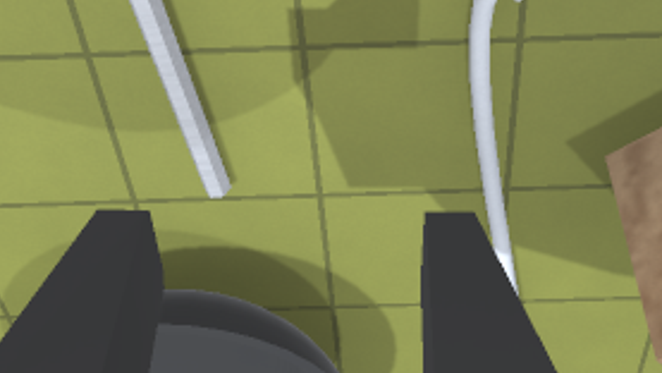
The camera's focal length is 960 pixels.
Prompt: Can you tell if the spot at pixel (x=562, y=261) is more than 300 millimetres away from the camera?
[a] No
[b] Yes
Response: a

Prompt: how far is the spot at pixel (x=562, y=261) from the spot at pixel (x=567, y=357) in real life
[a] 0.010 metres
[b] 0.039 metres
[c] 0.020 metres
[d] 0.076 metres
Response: b

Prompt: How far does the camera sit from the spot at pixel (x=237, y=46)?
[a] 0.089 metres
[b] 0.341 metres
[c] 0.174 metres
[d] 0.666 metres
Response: c

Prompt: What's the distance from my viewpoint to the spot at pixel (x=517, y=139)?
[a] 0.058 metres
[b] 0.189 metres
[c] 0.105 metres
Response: b

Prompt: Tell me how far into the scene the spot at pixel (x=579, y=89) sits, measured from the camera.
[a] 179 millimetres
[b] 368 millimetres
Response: a

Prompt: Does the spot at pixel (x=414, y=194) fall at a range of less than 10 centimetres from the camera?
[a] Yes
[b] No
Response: b

